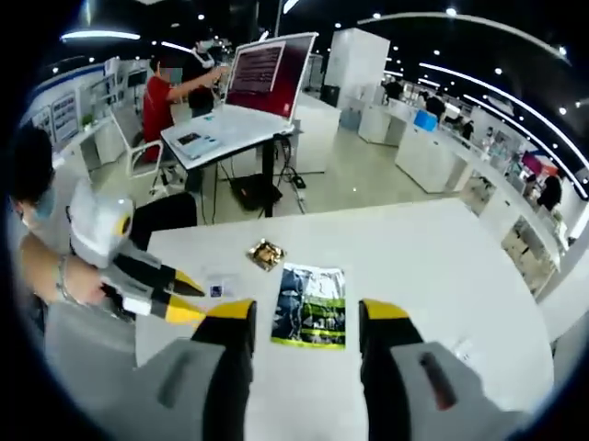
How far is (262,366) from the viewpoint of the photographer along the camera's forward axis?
0.216 metres

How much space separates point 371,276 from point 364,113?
3.525m

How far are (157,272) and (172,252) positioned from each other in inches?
7.10

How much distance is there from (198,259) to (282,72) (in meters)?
0.457

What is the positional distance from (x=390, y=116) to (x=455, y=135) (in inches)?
63.98

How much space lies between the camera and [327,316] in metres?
0.293

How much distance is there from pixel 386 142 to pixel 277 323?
373.4 cm

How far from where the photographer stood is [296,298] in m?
0.313

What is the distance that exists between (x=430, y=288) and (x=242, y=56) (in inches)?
32.77

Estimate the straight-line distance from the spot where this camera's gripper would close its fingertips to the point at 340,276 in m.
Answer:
0.246

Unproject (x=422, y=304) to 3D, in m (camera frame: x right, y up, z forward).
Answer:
(0.248, -0.185, 0.319)

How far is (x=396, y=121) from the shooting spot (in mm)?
2917

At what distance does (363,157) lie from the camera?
2.867 metres

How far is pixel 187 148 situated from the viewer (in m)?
0.302

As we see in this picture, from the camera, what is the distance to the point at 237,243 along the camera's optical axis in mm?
382

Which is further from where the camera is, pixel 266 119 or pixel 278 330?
pixel 266 119

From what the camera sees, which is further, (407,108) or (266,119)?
(407,108)

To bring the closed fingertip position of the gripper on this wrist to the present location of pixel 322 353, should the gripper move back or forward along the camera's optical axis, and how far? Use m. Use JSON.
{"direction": "forward", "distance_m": 0.116}

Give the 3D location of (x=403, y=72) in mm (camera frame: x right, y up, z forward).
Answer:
(2609, 3824, 3518)

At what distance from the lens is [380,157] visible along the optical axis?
9.846ft

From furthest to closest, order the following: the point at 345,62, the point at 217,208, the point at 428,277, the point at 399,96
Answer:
the point at 399,96
the point at 345,62
the point at 217,208
the point at 428,277

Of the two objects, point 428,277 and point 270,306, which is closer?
point 270,306

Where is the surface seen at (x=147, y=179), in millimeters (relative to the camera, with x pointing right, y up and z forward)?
(-1404, 332, 1281)

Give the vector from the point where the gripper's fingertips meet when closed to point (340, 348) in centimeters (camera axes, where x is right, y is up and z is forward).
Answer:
(4.6, -15.5, 12.3)

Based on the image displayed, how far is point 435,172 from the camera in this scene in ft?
6.859

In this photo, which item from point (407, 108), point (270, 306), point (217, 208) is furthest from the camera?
point (407, 108)

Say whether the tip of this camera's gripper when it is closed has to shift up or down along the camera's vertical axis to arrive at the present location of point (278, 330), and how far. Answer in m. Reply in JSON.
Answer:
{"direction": "down", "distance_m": 0.124}
